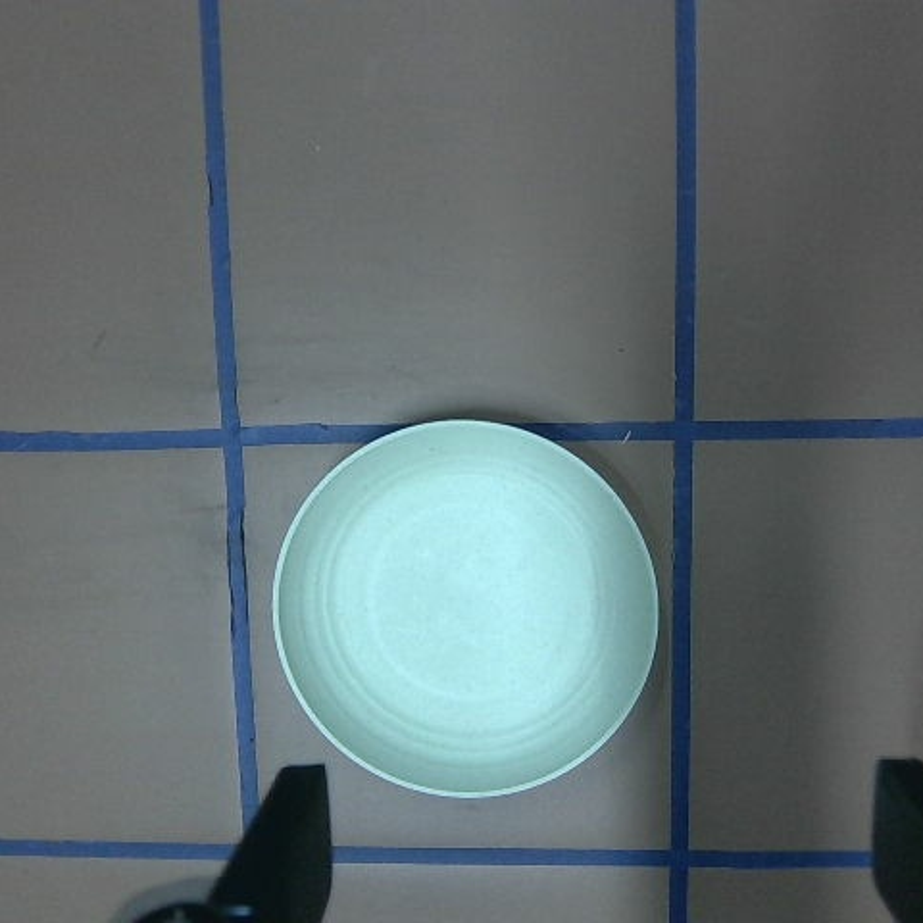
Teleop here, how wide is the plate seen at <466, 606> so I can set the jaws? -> Just about 20.1 cm.
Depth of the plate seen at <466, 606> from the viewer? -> It's about 48.3 cm away.
